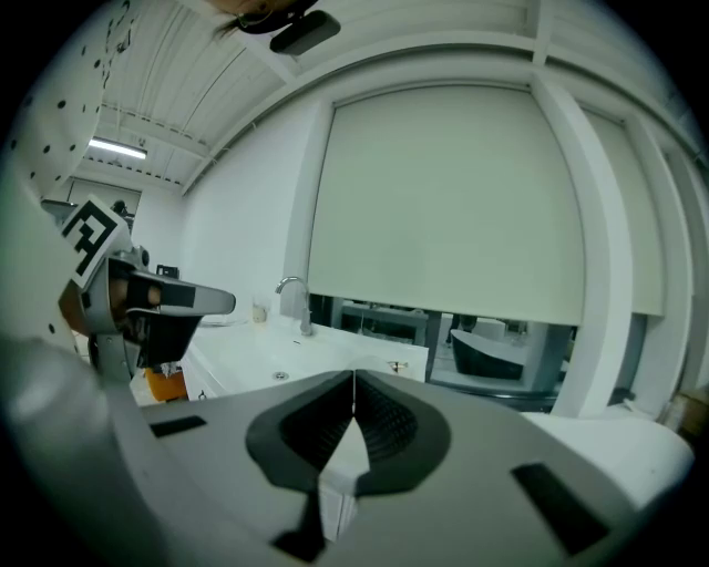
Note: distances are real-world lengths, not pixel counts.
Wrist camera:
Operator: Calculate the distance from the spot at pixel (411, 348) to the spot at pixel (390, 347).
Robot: Looks like 7.9 cm.
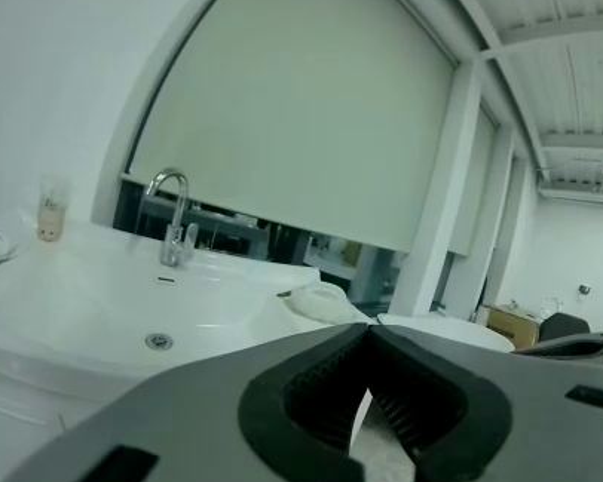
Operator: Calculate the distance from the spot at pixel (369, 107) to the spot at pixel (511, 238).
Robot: Looks like 267.7 cm.
